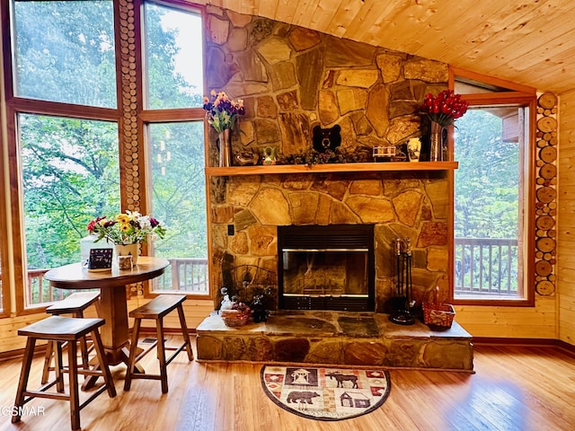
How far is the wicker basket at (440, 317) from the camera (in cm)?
271.9
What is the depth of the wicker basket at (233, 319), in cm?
280.7
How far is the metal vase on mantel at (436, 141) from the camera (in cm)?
285.5
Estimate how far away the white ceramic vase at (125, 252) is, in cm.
247.5
